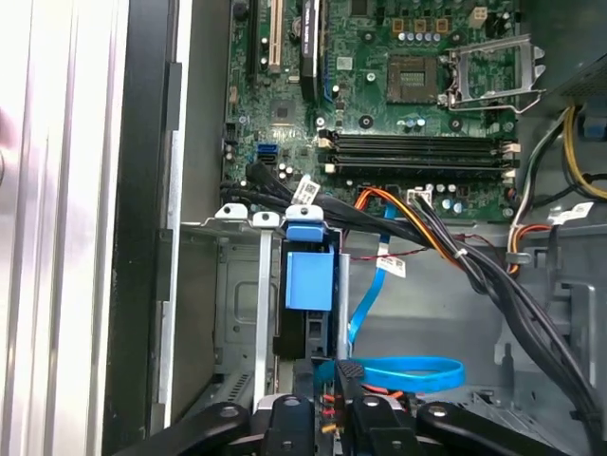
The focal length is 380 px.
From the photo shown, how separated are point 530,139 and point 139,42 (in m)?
0.307

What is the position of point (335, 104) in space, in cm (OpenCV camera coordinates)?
(2.9, -10.9, 32.0)

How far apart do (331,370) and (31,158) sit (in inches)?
13.81

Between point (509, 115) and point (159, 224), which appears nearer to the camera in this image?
point (159, 224)

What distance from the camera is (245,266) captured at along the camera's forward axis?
1.085ft

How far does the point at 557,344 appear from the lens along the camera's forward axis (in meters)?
0.208

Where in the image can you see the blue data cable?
(403, 373)

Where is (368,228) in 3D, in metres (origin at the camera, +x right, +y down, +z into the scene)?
(0.046, -0.003, 0.259)

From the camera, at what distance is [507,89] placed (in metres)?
0.306

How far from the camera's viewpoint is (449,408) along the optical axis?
0.359 ft

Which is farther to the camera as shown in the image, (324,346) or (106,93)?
(106,93)

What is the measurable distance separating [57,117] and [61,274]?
148 mm

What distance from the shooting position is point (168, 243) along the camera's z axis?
0.545ft

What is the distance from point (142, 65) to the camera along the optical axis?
0.166 metres

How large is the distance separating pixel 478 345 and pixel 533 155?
0.164 meters

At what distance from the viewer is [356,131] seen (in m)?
0.318

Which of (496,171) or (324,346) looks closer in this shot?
(324,346)

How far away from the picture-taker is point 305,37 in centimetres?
25.3
